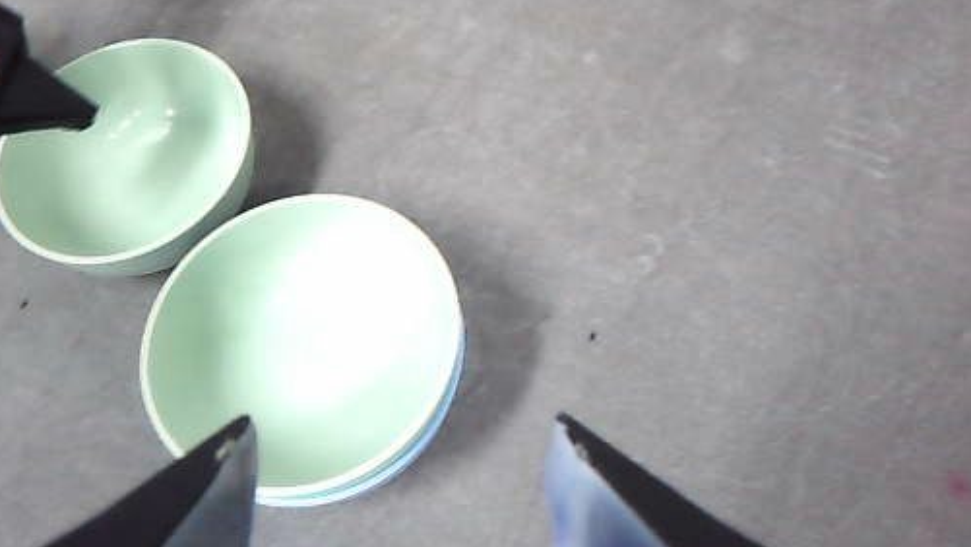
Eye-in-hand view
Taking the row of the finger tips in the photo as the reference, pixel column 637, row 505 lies below it.
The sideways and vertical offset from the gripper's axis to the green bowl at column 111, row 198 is 16.1 cm left and 6.6 cm down.
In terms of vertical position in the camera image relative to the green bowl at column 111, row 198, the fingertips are further down.
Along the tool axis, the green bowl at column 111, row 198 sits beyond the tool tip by 34.8 cm.
